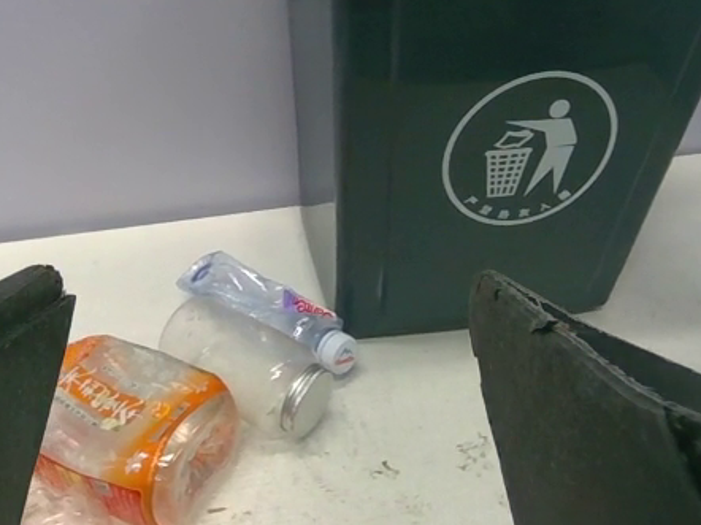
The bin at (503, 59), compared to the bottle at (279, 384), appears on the right side in the image.
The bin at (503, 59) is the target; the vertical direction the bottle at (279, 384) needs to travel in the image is up.
